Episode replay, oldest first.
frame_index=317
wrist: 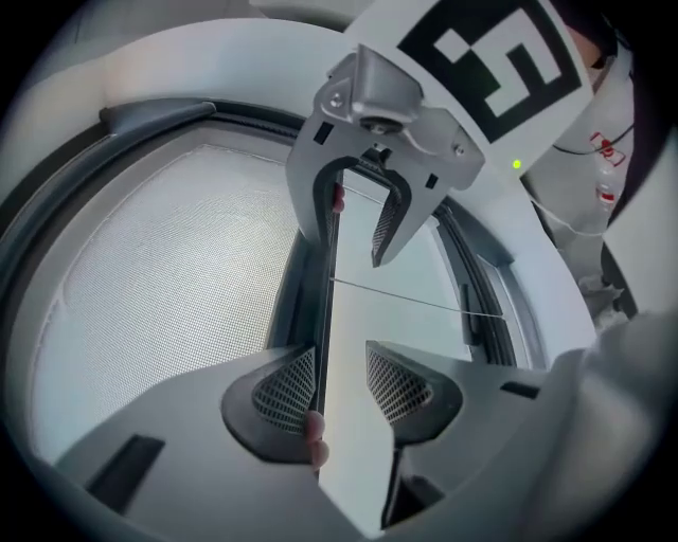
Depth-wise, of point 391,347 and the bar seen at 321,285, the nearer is point 391,347.
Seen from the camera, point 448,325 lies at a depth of 271 millimetres.
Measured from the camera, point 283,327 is 112 millimetres away.
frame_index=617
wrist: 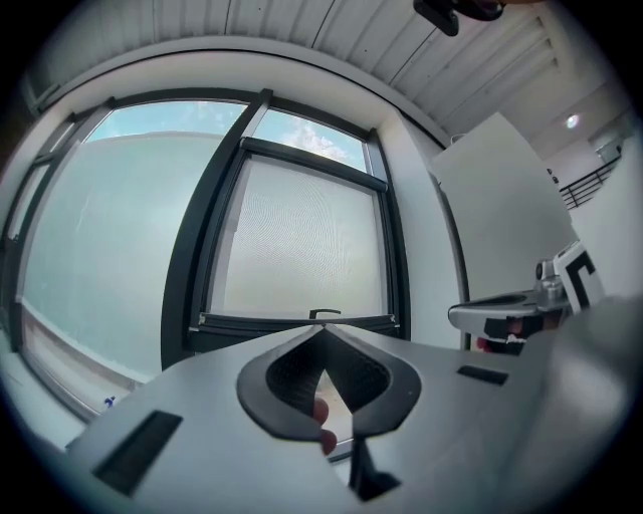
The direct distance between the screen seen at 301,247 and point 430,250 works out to 582 millimetres.
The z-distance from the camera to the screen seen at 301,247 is 653 millimetres.
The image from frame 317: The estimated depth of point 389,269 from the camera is 286 millimetres.
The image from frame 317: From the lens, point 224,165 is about 266 millimetres away.
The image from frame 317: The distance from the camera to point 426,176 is 83 millimetres.
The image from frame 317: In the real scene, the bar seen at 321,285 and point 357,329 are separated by 100 millimetres, point to point.
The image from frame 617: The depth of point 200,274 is 415 millimetres.
